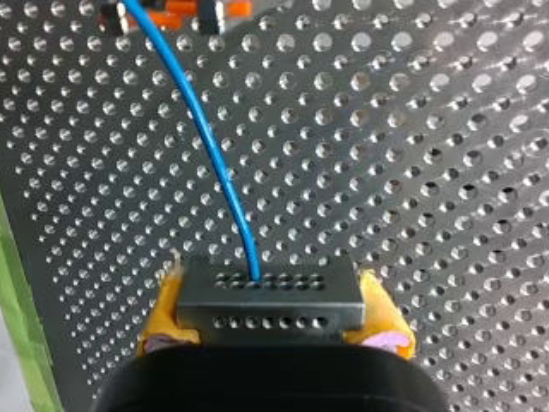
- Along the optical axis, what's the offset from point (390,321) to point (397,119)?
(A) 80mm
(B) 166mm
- (B) 166mm
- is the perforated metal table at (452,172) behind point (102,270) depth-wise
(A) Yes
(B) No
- (B) No
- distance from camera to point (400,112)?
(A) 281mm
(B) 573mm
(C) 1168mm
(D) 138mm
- (A) 281mm
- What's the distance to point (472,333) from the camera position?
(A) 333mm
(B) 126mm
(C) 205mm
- (A) 333mm
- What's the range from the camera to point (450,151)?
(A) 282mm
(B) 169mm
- (A) 282mm
